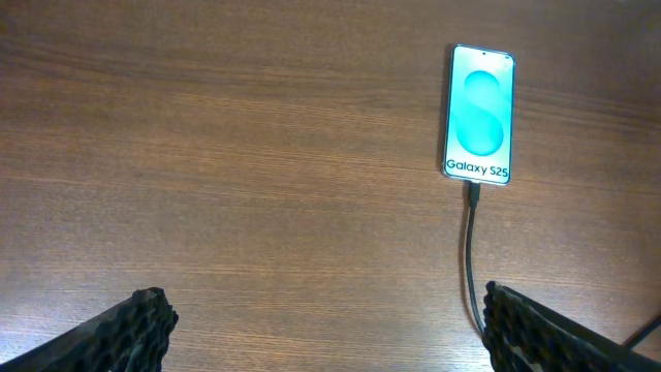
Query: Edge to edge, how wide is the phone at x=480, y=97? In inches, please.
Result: 2.7 in
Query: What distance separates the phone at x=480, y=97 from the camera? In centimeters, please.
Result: 34.8 cm
